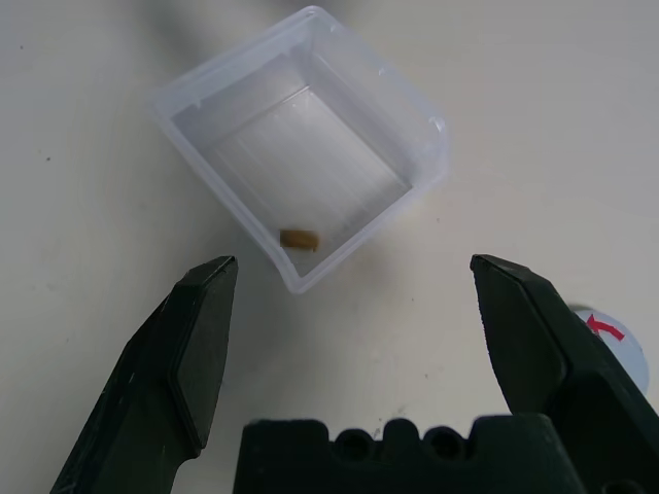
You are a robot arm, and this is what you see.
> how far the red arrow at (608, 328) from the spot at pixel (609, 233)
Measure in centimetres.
6.0 centimetres.
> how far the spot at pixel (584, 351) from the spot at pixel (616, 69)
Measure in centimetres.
29.6 centimetres.
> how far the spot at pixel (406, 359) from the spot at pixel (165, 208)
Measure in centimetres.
14.9 centimetres.
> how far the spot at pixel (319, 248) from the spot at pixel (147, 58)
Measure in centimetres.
16.9 centimetres.
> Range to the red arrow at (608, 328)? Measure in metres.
0.210 metres.
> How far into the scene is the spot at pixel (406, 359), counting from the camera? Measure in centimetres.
20.0 centimetres.
